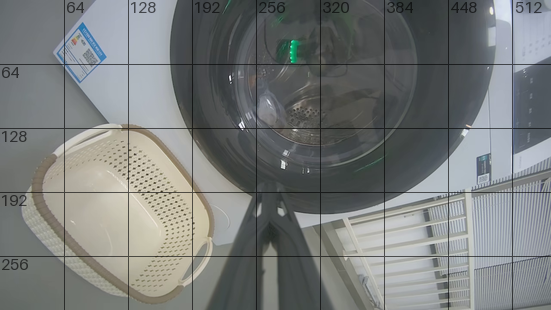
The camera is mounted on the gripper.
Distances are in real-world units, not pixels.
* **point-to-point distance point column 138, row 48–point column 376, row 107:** 46.3 cm
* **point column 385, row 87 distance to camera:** 35.1 cm
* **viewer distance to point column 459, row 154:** 37.3 cm
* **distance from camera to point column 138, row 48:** 39.1 cm
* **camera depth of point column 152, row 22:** 36.5 cm
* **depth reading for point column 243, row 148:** 42.2 cm
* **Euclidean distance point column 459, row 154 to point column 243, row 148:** 40.8 cm
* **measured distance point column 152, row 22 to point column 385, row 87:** 43.1 cm
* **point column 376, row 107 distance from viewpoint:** 37.1 cm
